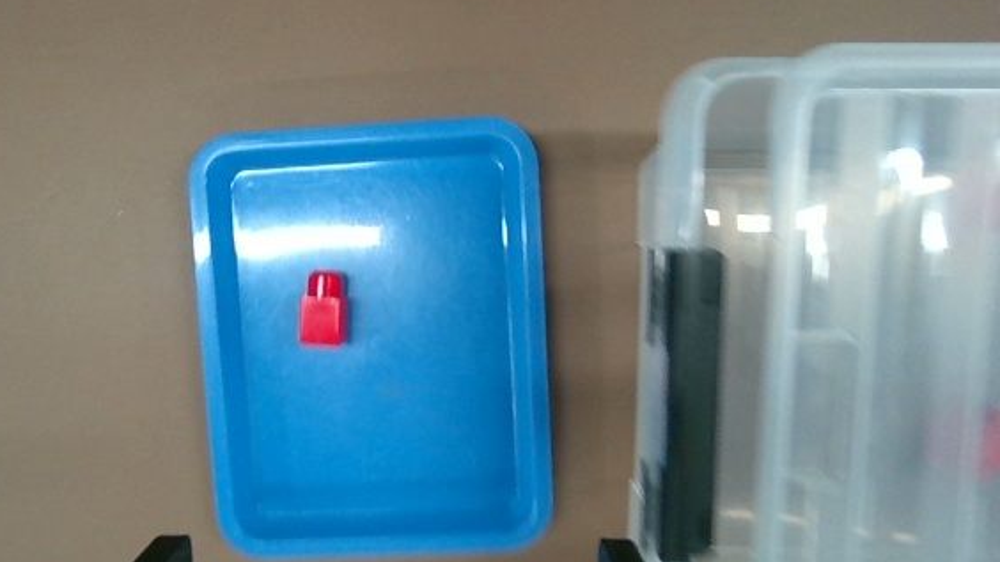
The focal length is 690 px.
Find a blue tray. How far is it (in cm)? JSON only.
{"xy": [399, 440], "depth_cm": 55.9}
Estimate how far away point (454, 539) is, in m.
0.538
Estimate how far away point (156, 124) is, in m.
0.541
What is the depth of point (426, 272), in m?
0.546
